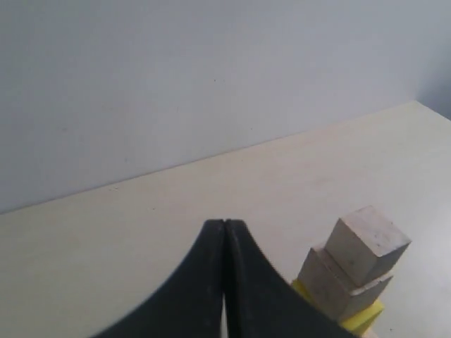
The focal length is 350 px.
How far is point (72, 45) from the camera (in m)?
0.420
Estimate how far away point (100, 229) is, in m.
0.516
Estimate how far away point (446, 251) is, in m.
0.555
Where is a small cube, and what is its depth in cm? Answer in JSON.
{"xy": [365, 243], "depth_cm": 25.5}
